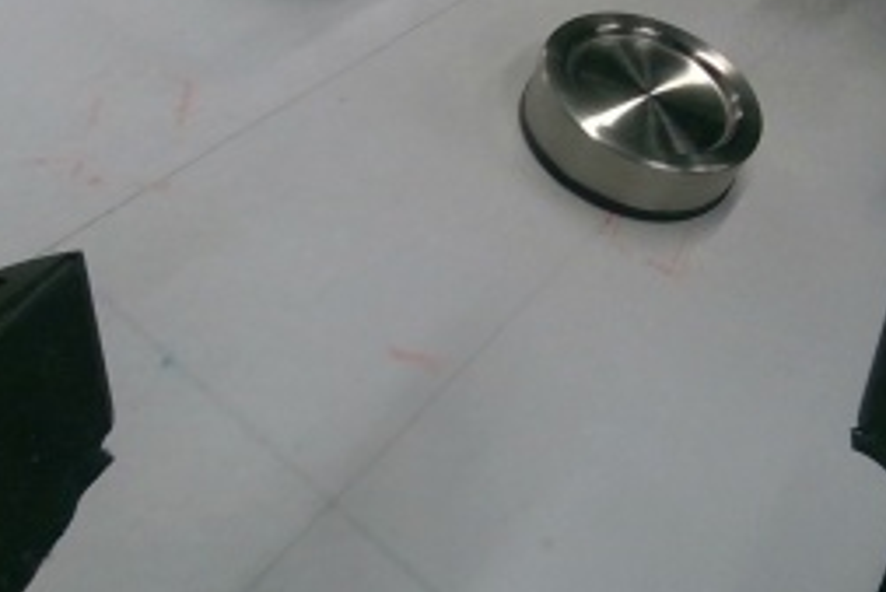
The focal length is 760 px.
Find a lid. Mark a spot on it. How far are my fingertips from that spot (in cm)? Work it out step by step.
Where the fingertips would meet: pixel (471, 317), depth ~ 10.8 cm
Lid: pixel (642, 113), depth ~ 22.5 cm
Forward = object depth - fingertip depth = 22.5 - 10.8 = 11.7 cm
Right of the fingertips ~ 5.6 cm
Down from the fingertips ~ -6.6 cm
Straight-line distance = sqrt(forward**2 + right**2 + down**2) = sqrt(11.7**2 + 5.6**2 + (-6.6)**2) = 14.6 cm
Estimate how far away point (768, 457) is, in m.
0.192
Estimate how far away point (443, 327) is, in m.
0.191
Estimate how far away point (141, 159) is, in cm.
20.0
